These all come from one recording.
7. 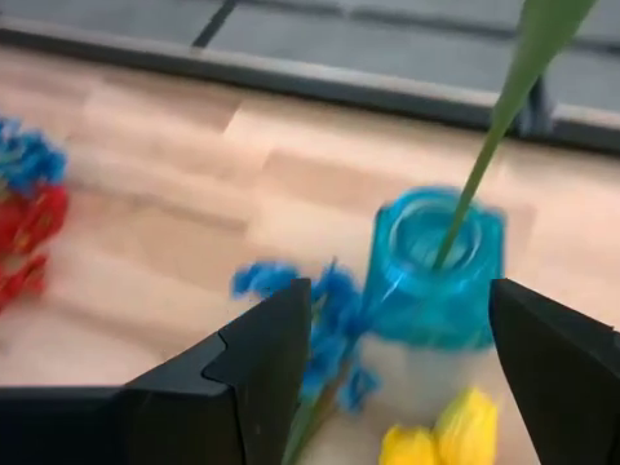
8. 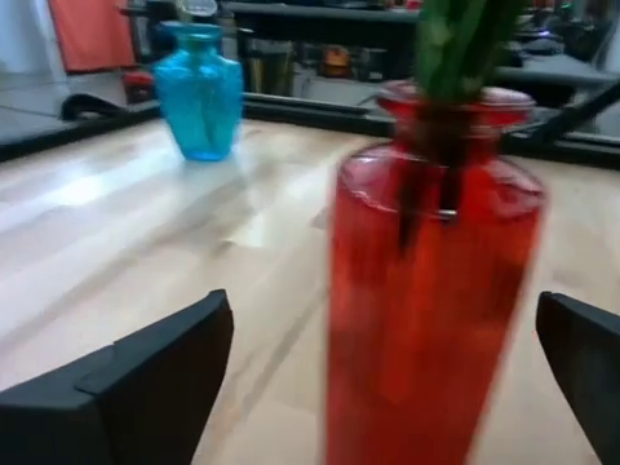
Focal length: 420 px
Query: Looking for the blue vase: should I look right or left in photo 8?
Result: left
